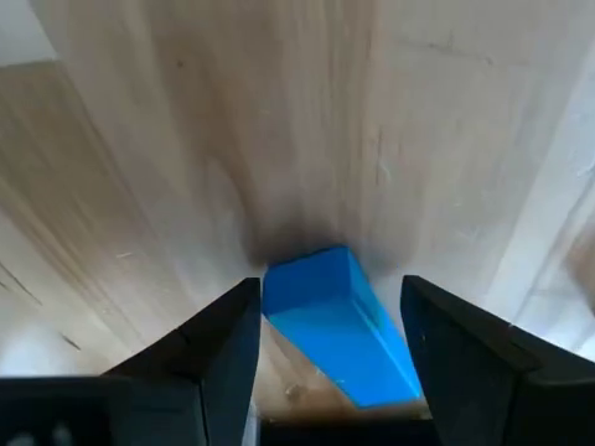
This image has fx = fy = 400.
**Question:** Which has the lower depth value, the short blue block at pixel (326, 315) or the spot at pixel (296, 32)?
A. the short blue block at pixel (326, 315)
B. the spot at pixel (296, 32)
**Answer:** B.

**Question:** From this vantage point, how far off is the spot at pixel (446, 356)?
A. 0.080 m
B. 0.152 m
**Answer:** A.

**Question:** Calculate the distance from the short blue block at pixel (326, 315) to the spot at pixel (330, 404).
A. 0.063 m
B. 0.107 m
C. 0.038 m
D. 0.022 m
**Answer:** B.

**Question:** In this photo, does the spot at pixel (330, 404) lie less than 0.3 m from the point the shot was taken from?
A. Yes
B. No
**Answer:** A.

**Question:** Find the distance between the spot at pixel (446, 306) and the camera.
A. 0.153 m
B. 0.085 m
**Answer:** B.

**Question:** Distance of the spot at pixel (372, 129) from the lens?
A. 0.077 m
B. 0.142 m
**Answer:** A.

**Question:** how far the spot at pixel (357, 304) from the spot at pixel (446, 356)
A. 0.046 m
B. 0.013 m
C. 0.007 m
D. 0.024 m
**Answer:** D.

